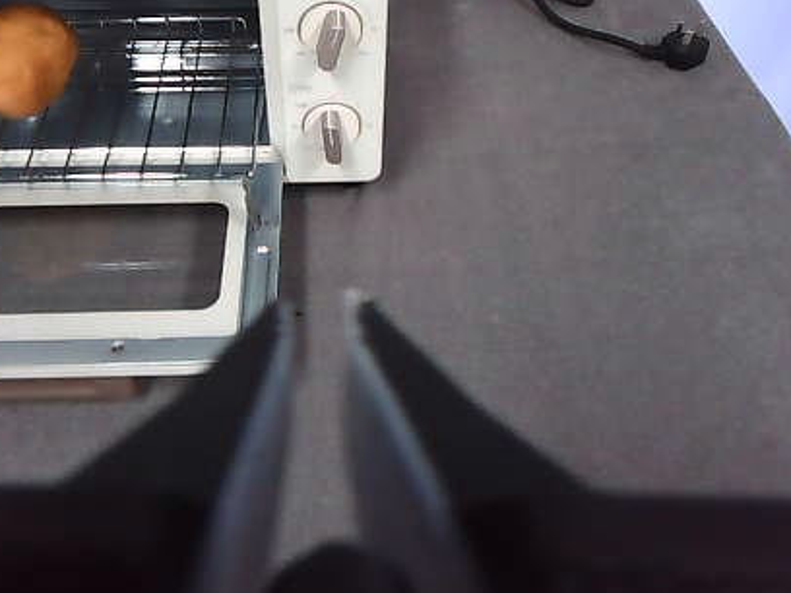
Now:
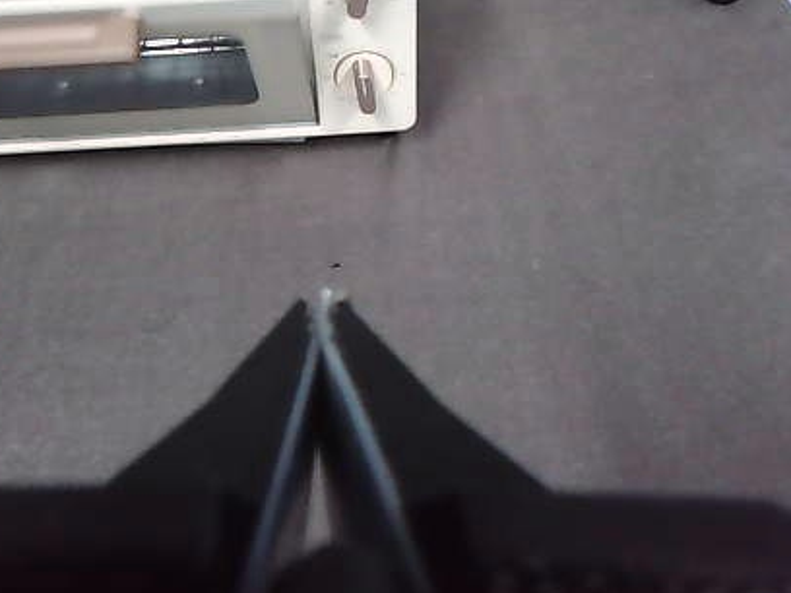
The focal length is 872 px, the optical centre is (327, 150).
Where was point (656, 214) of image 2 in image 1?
[613, 273]
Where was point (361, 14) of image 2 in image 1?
[331, 66]
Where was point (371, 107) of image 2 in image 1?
[337, 157]
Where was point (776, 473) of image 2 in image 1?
hidden
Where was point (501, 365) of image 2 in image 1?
hidden
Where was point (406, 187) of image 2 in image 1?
[369, 236]
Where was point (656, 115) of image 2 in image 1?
[615, 175]
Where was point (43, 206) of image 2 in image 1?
[4, 243]
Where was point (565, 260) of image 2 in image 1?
[523, 316]
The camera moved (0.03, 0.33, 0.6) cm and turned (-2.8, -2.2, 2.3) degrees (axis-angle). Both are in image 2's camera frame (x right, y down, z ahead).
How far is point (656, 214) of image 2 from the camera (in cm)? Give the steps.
Same point in image 1: (613, 273)
Lens distortion: small
Corrected for the turn = (613, 273) rotated by (2.8, 2.2, -2.3) degrees = (653, 219)
Parallax in y = 219 - 214 = 5 px, too small to triangulate
Depth by eye ≈ 55.0 cm
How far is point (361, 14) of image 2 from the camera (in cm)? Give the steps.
Same point in image 1: (331, 66)
Lens distortion: small
Corrected for the turn = (331, 66) rotated by (2.8, 2.2, -2.3) degrees = (360, 22)
Parallax in y = 22 - 14 = 8 px, too small to triangulate
Depth by eye ≈ 49.1 cm
